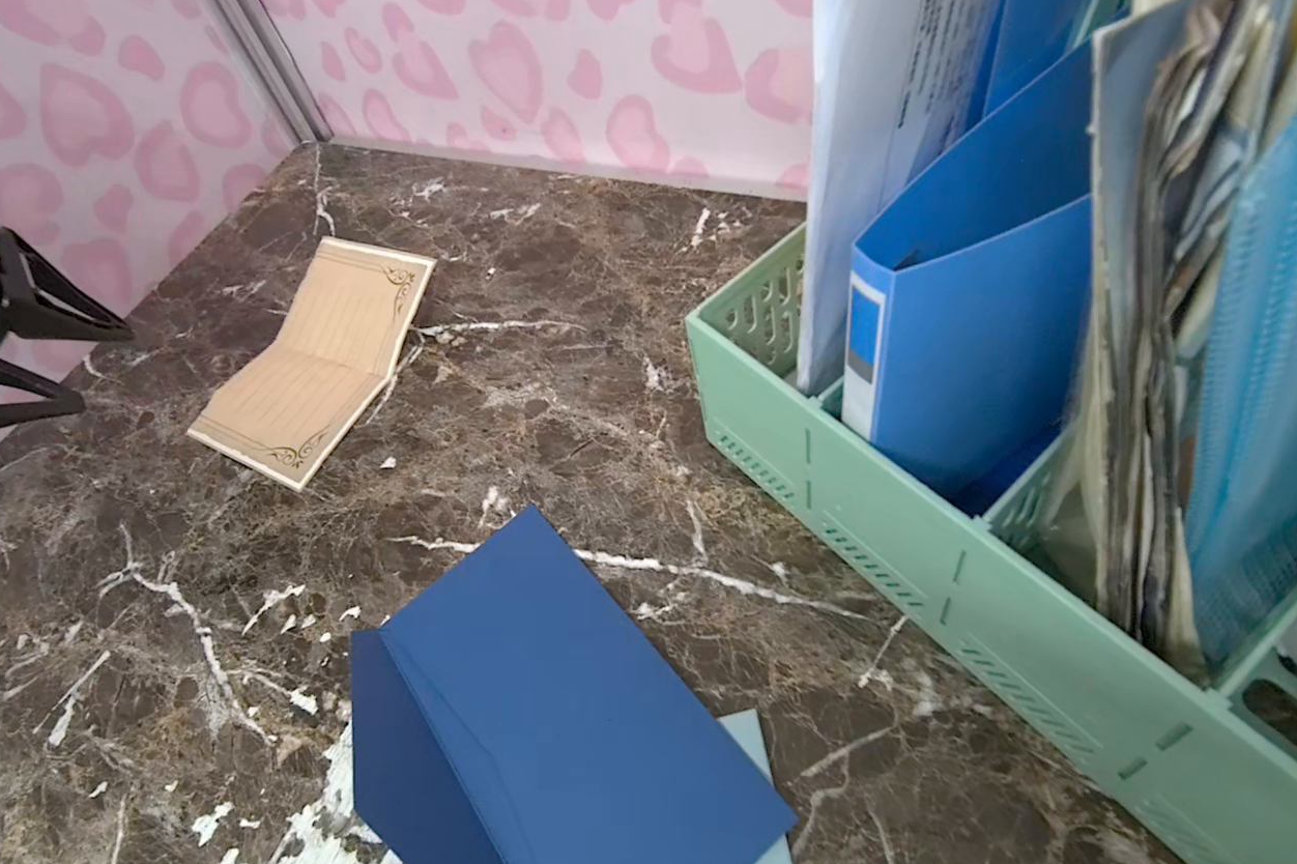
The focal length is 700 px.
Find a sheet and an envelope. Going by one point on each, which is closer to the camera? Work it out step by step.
Sheet: pixel (320, 362), depth ≈ 53.0 cm
Envelope: pixel (567, 759), depth ≈ 33.0 cm
Comparison: 33.0 < 53.0
Closer to the camera: envelope
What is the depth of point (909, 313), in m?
0.227
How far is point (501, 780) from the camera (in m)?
0.334
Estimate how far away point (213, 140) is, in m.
0.691
